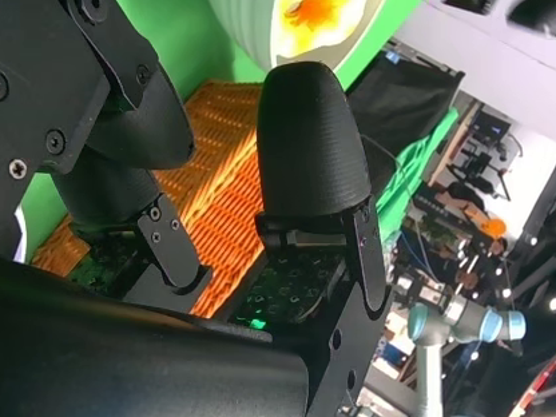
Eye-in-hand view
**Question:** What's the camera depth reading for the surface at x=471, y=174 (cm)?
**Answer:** roughly 445.2cm

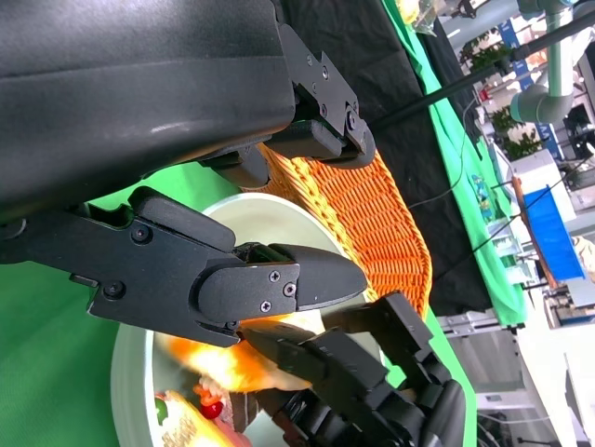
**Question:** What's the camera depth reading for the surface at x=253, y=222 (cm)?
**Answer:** roughly 24.5cm

